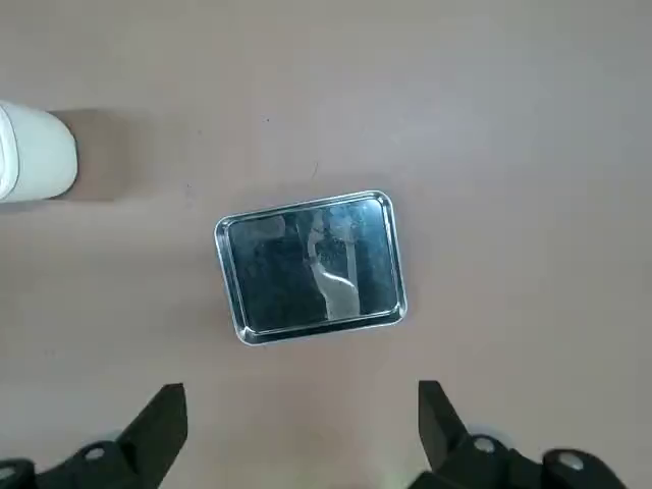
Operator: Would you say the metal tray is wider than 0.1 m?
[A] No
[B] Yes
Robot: B
